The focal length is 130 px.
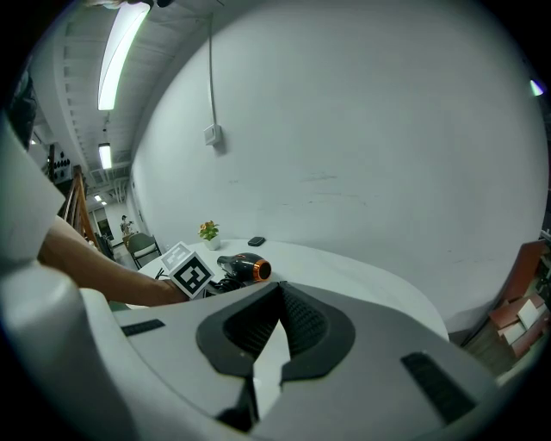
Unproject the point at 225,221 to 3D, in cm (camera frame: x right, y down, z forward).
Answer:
(-30.8, 1.1, 74.4)

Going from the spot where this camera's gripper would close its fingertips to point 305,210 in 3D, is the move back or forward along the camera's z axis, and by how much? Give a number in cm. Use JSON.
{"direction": "forward", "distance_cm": 39.5}

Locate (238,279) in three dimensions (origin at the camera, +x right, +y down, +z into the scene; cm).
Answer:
(-10.5, 16.2, 32.7)

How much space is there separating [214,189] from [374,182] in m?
0.76

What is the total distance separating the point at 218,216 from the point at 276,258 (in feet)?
1.59

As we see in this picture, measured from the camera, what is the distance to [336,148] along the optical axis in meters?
0.38

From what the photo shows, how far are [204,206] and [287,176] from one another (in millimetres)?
614

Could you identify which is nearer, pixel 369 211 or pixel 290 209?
pixel 369 211

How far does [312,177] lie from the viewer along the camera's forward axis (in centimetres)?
44.7

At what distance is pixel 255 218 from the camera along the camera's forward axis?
63.0 centimetres

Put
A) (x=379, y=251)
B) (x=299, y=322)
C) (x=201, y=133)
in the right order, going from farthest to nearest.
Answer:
(x=201, y=133), (x=379, y=251), (x=299, y=322)

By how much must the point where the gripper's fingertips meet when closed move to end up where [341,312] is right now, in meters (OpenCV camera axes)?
(0.043, -0.001, -0.047)

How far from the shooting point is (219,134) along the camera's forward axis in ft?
1.81

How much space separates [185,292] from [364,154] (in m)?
0.58

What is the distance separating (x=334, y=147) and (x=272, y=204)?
0.33 meters

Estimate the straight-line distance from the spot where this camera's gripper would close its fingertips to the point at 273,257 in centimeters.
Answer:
39.9

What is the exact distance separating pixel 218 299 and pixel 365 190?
475 millimetres

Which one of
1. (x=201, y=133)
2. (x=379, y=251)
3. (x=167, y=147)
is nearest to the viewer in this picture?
(x=379, y=251)

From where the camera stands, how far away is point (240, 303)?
74 millimetres

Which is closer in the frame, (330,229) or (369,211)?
(369,211)

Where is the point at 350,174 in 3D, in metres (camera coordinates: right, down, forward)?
(0.245, -0.151, 0.385)

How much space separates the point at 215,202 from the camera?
733 millimetres

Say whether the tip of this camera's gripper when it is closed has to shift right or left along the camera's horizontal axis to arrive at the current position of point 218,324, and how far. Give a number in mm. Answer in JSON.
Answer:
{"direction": "left", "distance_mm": 23}

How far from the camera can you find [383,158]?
1.050 ft

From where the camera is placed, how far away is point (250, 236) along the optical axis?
687mm

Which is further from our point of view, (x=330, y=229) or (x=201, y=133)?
(x=201, y=133)

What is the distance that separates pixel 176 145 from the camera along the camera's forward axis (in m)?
0.78
